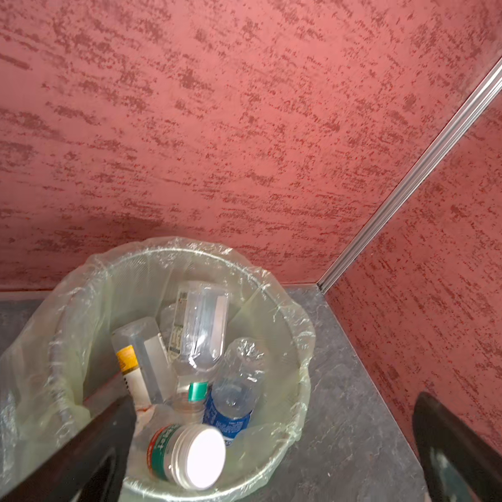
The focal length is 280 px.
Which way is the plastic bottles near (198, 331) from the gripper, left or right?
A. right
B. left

B

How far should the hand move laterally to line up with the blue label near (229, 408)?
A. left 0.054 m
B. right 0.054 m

A

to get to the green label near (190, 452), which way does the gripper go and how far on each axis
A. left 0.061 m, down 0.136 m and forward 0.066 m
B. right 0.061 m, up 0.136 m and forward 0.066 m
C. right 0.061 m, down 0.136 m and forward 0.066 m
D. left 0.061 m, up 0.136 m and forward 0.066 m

A

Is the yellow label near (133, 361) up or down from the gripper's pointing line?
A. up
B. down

B

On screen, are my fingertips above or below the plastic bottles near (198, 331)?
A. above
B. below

B

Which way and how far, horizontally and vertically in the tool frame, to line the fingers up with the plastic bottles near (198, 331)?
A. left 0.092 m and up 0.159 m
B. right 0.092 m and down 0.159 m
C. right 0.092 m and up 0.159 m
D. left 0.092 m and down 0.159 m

D

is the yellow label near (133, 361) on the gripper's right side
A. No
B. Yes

A

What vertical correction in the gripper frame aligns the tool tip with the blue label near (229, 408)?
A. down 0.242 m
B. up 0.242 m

A

